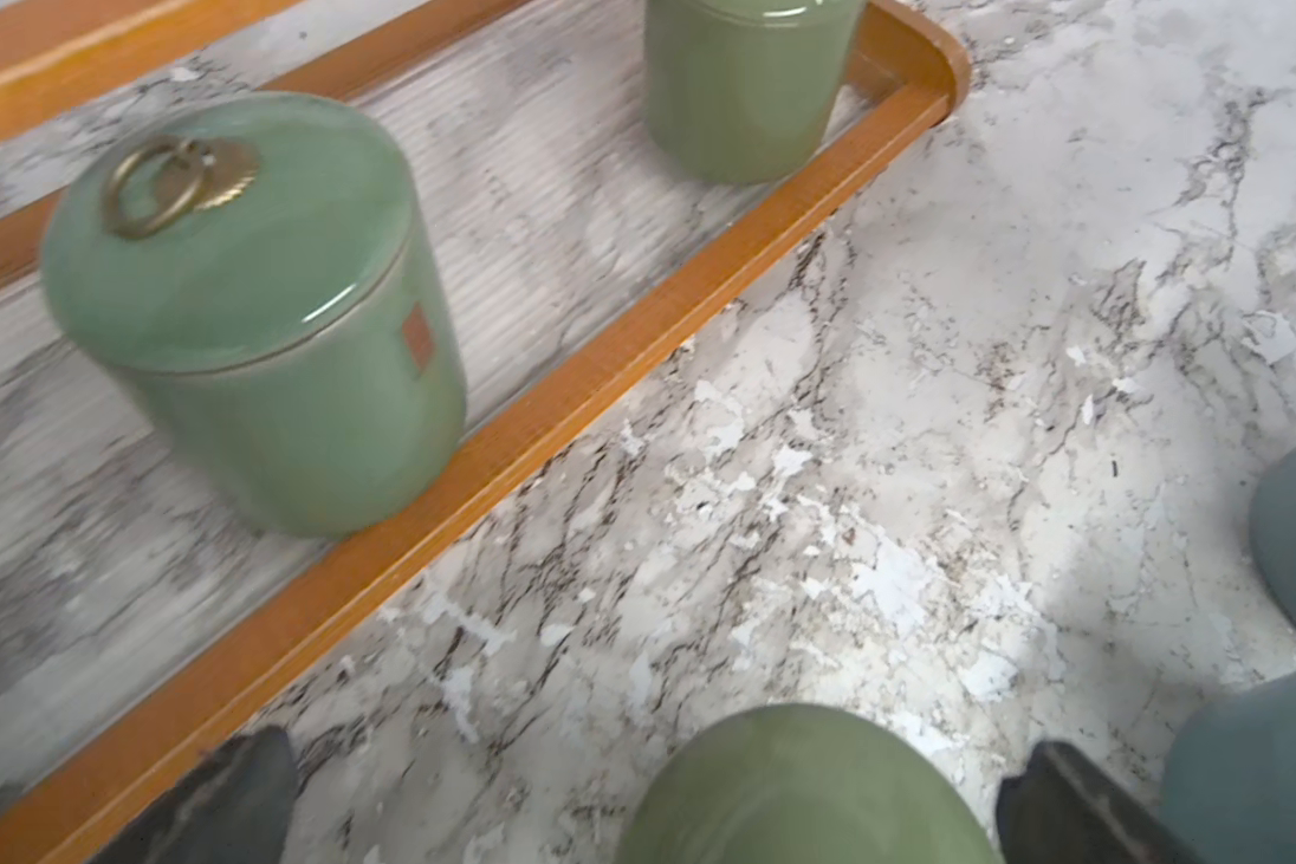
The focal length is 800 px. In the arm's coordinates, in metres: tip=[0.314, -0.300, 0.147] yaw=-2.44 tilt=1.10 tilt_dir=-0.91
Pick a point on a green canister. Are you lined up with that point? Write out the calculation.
Green canister: at (783, 835)
Going straight down, the gripper lands at: (617, 827)
Error right in the image: about 0.029 m
Error up in the image: about -0.002 m
Image right, in the arm's axes = (cos(yaw), sin(yaw)) = (cos(-2.44), sin(-2.44)) = (-0.764, -0.645)
Image up, in the arm's axes = (-sin(yaw), cos(yaw)) = (0.645, -0.764)
Move = error right * image right + error up * image up = 0.029 * (-0.764, -0.645) + (-0.002) * (0.645, -0.764) = (-0.023, -0.017) m
New position = tip + move = (0.314, -0.300) + (-0.023, -0.017) = (0.291, -0.317) m
Length of the move = sqrt((-0.023)^2 + (-0.017)^2) = 0.029 m
Lined up (within 0.02 m)? 0.029 >= 0.02, so no
